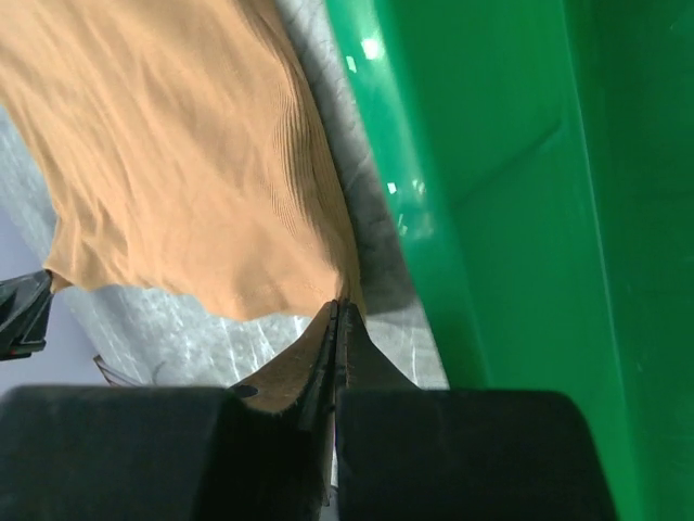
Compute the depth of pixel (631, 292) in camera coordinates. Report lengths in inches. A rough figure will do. I'd say 4 inches.
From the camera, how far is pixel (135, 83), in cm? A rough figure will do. 21 centimeters.
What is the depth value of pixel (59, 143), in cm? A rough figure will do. It's roughly 33 centimeters from the lens.
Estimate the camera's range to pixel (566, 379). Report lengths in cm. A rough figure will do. 10 centimeters.
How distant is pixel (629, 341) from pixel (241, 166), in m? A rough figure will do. About 0.16 meters apart.
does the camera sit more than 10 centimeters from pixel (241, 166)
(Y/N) Y
